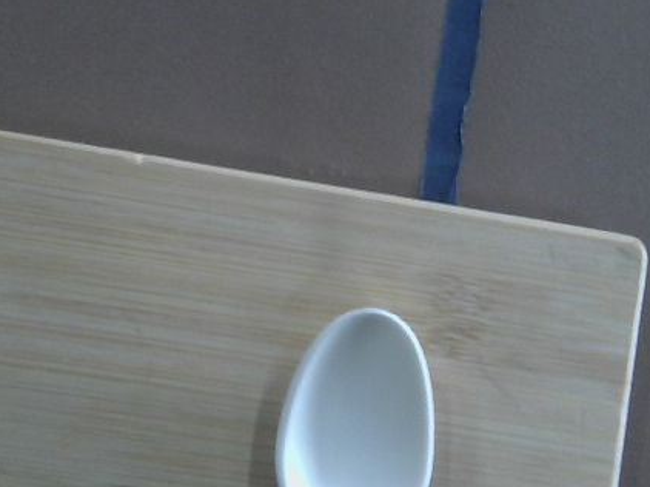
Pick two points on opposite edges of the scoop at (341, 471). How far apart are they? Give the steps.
Real size ≈ 3.3 cm
Edges: (278, 471), (430, 471)
Apparent size = 430 - 278 = 152 px
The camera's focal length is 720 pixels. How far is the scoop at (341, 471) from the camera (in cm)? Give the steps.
Depth = focal length × real size / apparent size = 720 × 3.3 / 152 = 15.6 cm
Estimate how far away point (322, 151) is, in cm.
17.8
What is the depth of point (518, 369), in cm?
16.4
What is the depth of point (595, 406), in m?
0.165
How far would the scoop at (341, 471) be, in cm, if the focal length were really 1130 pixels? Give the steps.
Depth = focal length × real size / apparent size = 1130 × 3.3 / 152 = 24.5 cm
